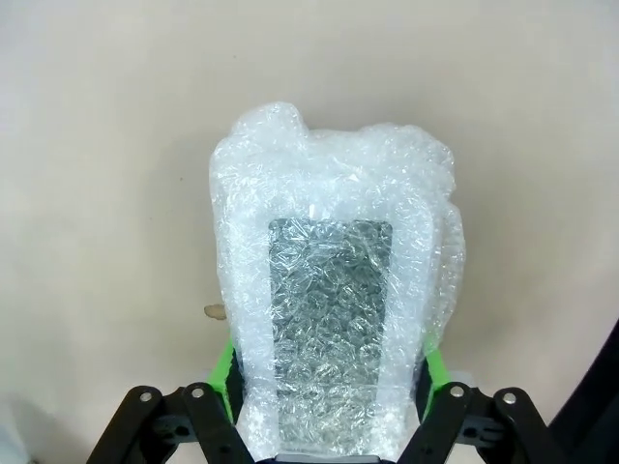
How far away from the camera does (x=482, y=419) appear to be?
0.084 metres

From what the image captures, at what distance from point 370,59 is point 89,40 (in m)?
0.153

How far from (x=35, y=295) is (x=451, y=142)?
0.913ft

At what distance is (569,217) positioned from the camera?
147 millimetres

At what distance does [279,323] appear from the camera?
113 mm

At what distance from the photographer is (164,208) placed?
0.548 ft

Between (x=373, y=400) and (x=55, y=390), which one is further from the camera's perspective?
(x=55, y=390)

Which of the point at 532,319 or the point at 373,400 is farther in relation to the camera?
the point at 532,319

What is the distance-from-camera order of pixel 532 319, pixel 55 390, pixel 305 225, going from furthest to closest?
pixel 55 390, pixel 532 319, pixel 305 225

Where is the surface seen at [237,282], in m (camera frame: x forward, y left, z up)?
(0.112, 0.023, -0.014)

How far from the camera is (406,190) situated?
9.9 cm

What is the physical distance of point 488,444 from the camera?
0.084 meters

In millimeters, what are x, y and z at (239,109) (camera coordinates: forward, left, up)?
(151, 32, 60)

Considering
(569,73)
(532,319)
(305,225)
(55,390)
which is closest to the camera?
(305,225)

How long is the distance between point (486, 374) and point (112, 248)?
0.226 m

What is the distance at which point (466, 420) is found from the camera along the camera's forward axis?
8.5 cm

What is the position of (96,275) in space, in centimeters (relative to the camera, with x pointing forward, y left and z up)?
(18.3, 12.8, -2.1)

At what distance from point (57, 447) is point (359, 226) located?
0.386m

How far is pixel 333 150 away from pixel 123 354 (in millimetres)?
187

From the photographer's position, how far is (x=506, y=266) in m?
0.158

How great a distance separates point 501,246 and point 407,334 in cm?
8.2

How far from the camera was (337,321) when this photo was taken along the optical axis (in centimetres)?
11.1

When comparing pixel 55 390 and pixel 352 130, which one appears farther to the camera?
pixel 55 390
